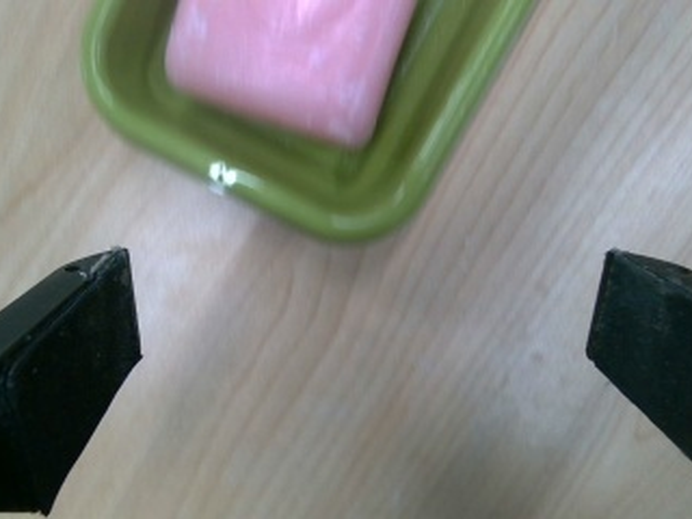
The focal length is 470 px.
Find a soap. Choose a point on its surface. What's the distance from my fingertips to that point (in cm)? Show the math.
Where the fingertips would meet: at (353, 290), depth ≈ 11.4 cm
Soap: at (288, 55), depth ≈ 10.6 cm
Forward = object depth - fingertip depth = 10.6 - 11.4 = -0.8 cm
Right of the fingertips ≈ -1.5 cm
Down from the fingertips ≈ -5.4 cm
Distance = √(forward² + right² + down²) = √((-0.8)² + (-1.5)² + (-5.4)²) = 5.7 cm
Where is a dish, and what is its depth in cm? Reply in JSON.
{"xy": [342, 204], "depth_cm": 11.8}
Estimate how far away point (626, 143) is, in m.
0.147
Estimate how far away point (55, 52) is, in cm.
15.1
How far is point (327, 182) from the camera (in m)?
0.126
